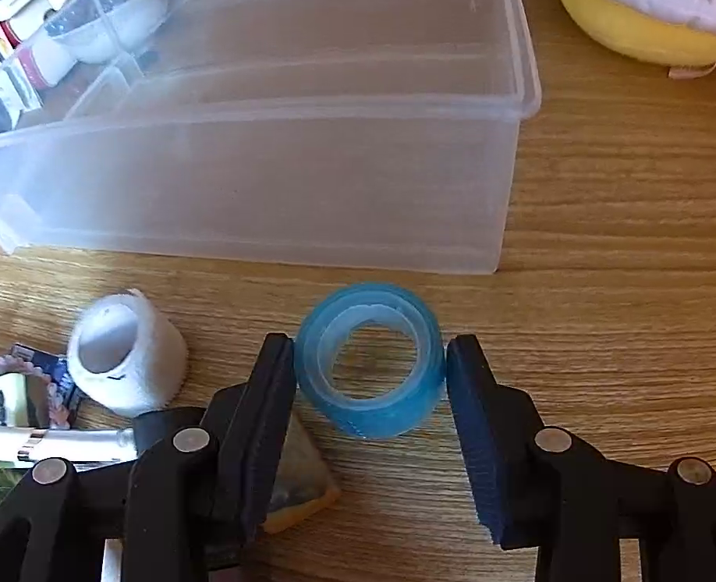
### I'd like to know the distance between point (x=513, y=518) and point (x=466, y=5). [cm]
23.8 centimetres.

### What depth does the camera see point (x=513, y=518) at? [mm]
65 millimetres.

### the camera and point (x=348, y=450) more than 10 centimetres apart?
Yes.

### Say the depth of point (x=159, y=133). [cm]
12.3 centimetres.

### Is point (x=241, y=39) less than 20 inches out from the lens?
Yes.

